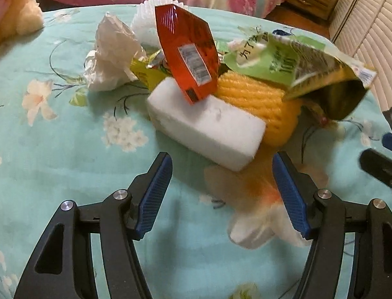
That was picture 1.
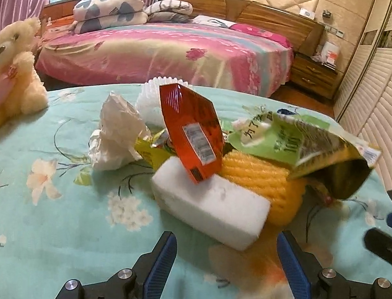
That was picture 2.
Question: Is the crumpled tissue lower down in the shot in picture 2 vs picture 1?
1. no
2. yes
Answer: 2

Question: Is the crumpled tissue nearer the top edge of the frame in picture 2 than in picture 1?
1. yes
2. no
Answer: 2

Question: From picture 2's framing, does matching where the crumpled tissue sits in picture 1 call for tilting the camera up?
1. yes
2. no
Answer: 2

